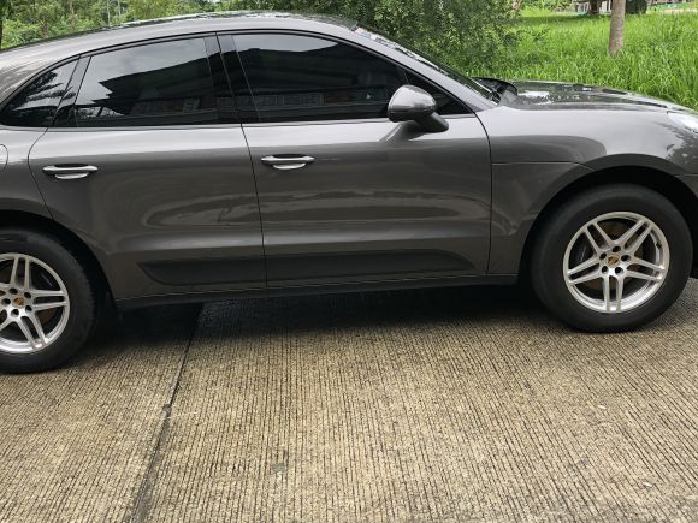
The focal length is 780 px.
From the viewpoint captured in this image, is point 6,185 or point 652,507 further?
point 6,185

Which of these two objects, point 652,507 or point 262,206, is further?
point 262,206

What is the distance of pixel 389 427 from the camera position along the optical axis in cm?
323

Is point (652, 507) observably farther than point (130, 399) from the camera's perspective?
No

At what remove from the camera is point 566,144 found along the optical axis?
3789mm

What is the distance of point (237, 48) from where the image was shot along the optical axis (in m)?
3.75

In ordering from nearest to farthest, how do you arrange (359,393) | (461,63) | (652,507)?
(652,507)
(359,393)
(461,63)

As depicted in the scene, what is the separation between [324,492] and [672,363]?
1.81 m

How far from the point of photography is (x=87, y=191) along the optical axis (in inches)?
143

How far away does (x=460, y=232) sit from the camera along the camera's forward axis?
152 inches

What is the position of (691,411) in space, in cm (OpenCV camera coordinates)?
(136, 60, 324)

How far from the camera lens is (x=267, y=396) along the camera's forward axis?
11.6ft

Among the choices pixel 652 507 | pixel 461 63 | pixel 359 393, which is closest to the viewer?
pixel 652 507

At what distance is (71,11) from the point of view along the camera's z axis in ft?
140

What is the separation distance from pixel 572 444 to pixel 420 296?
5.91 feet

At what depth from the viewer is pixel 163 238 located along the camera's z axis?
3.73 meters

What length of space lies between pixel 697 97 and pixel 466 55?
3315 mm

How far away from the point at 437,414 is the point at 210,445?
0.95 meters

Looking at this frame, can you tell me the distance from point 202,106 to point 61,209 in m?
0.83

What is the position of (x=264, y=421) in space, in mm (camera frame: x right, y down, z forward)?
(-359, 674, 3311)

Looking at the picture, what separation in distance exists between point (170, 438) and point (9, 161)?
1.53 metres

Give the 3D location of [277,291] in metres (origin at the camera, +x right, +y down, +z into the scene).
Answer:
(-0.36, 0.15, 3.92)

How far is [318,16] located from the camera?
4.15 m
